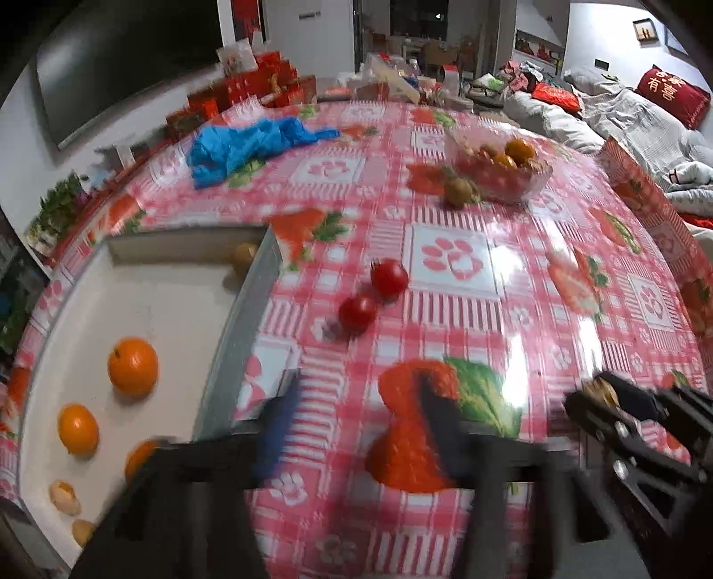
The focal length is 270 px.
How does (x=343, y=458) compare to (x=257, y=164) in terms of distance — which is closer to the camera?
(x=343, y=458)

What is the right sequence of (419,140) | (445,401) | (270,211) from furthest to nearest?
(419,140) → (270,211) → (445,401)

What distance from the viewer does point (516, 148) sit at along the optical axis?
9.27 inches

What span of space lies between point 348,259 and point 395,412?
111 millimetres

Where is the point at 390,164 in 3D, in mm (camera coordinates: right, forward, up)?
(36, 285, 161)

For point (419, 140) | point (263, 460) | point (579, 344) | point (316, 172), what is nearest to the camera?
point (263, 460)

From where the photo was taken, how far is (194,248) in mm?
188

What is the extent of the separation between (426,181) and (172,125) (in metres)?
1.89

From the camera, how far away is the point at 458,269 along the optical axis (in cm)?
19.1

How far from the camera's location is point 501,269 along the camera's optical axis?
191 millimetres

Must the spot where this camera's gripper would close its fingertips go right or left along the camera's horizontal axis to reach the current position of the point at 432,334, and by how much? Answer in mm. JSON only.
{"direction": "right", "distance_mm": 44}

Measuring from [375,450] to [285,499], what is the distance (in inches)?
2.10

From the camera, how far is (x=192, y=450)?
0.06m

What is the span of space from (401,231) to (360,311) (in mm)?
96

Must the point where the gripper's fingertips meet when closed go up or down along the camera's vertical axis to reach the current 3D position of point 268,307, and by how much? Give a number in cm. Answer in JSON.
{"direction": "up", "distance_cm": 3.3}

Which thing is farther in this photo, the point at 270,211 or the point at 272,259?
the point at 270,211

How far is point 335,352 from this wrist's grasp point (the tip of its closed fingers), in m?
0.03

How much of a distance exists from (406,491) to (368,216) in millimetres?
203

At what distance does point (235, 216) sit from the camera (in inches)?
9.34

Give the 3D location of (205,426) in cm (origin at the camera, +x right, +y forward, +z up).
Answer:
(-6.9, 10.1, -5.5)

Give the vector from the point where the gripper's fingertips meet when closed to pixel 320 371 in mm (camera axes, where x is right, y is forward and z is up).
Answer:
(-21, 19, -3)

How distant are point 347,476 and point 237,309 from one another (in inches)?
4.00

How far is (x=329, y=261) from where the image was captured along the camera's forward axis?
19.7 cm

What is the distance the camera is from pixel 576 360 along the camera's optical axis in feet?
0.47

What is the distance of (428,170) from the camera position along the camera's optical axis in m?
0.28

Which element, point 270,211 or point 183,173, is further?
point 183,173

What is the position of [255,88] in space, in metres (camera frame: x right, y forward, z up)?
(-0.819, 1.553, 1.704)
